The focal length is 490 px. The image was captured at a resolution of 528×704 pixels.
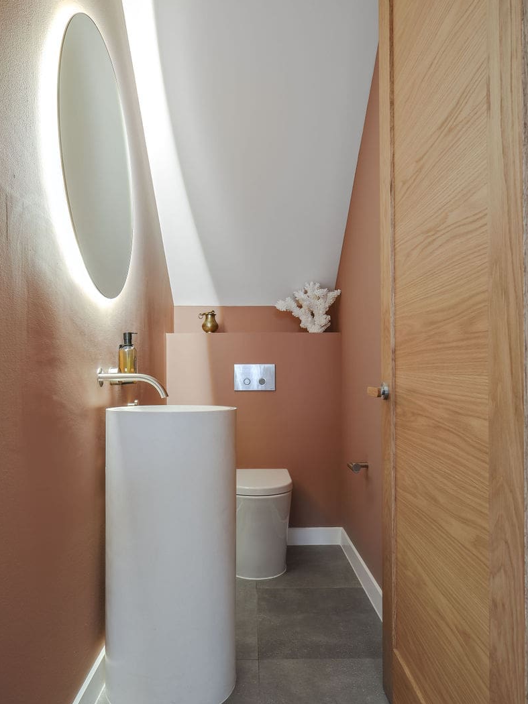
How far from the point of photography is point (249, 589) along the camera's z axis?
2032mm

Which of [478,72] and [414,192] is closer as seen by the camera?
[478,72]

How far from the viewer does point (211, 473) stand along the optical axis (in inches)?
50.3

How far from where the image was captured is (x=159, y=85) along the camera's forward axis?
213cm

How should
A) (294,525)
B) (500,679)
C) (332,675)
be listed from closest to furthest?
(500,679), (332,675), (294,525)

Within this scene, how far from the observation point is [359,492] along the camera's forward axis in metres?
2.23

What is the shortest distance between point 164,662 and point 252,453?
150cm

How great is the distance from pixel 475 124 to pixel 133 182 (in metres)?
1.44

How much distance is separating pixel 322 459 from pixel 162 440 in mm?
1610

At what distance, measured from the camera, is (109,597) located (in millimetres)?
1252

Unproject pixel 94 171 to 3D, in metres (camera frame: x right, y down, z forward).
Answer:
(-0.51, -0.53, 1.47)

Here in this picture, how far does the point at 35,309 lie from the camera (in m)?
1.04

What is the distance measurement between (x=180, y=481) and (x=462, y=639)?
0.70 meters

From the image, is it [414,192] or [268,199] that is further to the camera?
[268,199]

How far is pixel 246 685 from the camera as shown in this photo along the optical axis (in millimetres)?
1360

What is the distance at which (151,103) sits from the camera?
218 cm

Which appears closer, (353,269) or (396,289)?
(396,289)

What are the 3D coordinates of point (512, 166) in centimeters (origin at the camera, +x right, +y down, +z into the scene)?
(36, -27, 75)

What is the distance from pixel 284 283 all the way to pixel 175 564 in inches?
75.2

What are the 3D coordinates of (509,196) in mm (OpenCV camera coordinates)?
(362, -229, 757)

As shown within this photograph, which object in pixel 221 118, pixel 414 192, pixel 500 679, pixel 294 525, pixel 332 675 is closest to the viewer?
pixel 500 679

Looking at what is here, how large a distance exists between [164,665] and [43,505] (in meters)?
0.56

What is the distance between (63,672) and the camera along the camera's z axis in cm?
108
